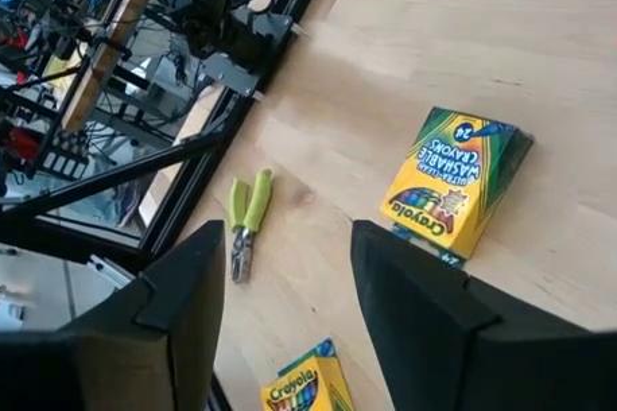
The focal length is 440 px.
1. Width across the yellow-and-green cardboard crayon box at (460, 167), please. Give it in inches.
3.0 in
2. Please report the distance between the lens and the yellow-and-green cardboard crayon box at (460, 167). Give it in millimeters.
322 mm
